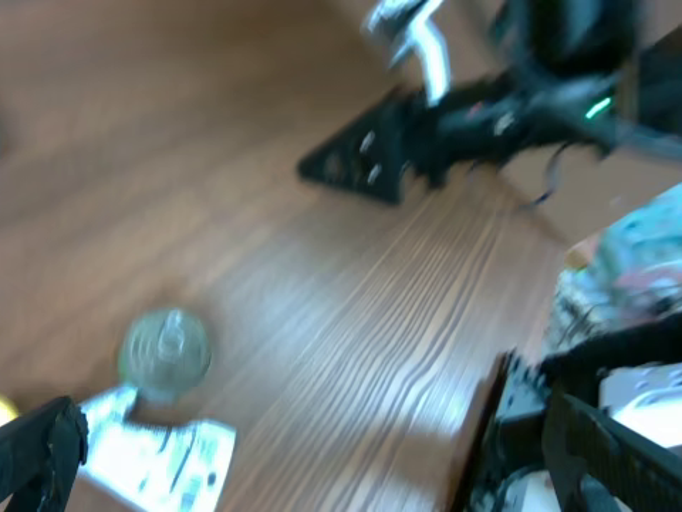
The camera sees pixel (x=108, y=83) at a depth of 51.3 cm.
Pixel (x=368, y=37) has a depth from the camera of 90.4 cm.
When pixel (x=502, y=107) and pixel (x=179, y=354) are compared by camera distance, the farther is pixel (x=179, y=354).
The picture puts pixel (x=222, y=381) at a depth of 42.3 cm.
The distance of pixel (x=341, y=32) from pixel (x=573, y=472) is about 89.7 cm.
Going straight from pixel (x=222, y=381) to pixel (x=179, y=354) covers 5.9 cm.
The camera depth at pixel (x=573, y=472) is 8.7 cm.
